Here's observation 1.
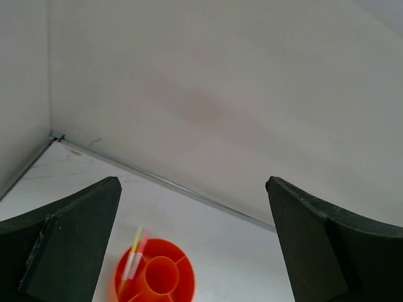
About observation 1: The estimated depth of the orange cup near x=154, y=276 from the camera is 45.6 cm.
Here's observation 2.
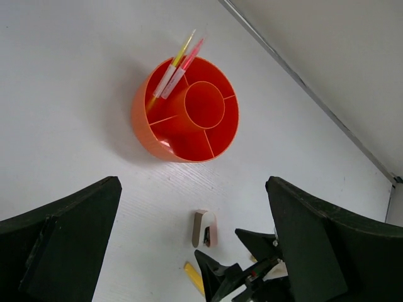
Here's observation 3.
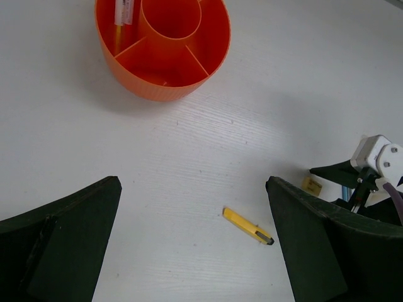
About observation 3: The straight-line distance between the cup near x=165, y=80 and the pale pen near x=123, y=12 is 9.9 cm.
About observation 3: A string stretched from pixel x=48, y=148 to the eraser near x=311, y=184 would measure 41.3 cm.
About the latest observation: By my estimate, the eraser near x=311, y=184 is 43.4 cm from the camera.
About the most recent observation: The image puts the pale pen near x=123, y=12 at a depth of 26.7 cm.
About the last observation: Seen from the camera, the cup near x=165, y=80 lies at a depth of 34.4 cm.
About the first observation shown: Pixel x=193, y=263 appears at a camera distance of 58.2 cm.
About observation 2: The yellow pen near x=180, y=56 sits 31.8 cm from the camera.
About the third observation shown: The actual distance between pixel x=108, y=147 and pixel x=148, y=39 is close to 15.3 cm.
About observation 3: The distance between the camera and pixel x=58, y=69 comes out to 31.6 cm.
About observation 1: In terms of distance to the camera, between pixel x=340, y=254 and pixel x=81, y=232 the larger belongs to pixel x=81, y=232.
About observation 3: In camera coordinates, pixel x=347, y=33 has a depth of 47.0 cm.
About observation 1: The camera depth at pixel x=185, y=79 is 49.0 cm.
